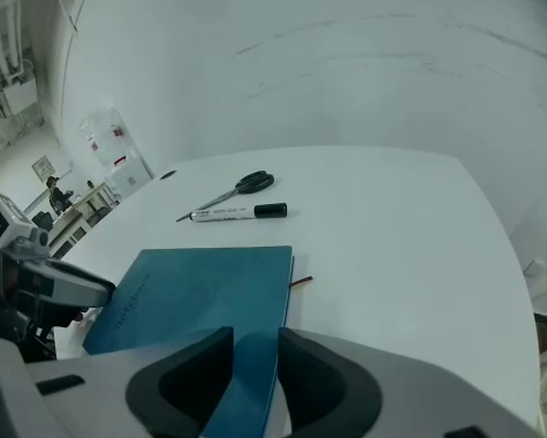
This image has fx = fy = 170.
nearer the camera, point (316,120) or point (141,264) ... Point (141,264).
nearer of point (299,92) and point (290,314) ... Point (290,314).
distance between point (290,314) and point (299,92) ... 603 mm.
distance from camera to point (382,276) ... 129 mm.
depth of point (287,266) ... 139 mm.
